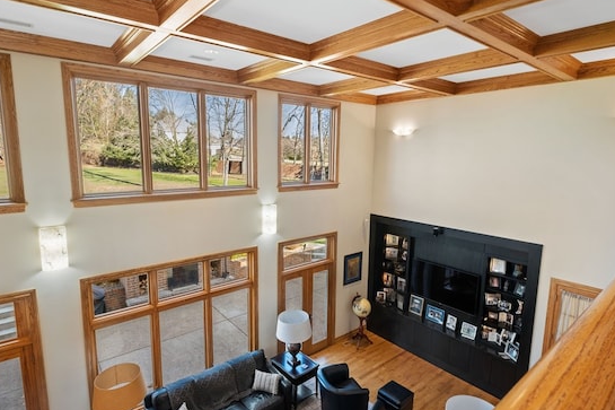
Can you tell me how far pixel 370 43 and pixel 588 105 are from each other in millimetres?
3399

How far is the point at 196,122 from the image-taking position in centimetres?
499

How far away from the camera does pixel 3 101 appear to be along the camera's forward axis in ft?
11.4

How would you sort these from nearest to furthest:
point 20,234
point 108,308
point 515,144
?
point 20,234 < point 108,308 < point 515,144

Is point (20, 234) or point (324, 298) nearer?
point (20, 234)

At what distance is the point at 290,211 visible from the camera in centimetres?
600

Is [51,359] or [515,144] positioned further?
[515,144]

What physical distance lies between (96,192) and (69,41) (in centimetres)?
169

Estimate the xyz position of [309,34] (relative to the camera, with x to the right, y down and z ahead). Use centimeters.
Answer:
(2, -165, 340)

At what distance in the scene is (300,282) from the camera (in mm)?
6499

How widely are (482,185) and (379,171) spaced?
1996mm

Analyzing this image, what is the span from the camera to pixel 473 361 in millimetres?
5975

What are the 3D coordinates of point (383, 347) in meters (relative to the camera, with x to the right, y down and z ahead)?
(1.49, 2.82, 7.04)

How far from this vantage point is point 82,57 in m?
3.73

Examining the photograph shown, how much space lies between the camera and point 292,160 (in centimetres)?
610

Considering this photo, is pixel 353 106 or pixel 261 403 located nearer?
pixel 261 403

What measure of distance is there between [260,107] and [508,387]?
5.81 meters

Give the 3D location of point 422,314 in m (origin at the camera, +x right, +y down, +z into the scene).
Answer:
(2.14, 2.04, 6.67)

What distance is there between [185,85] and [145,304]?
304 cm

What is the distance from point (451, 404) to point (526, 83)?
4.35 metres

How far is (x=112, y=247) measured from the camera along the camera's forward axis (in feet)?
13.8

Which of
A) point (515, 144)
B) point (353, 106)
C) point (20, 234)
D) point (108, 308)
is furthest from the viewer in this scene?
point (353, 106)

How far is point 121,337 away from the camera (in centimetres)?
457
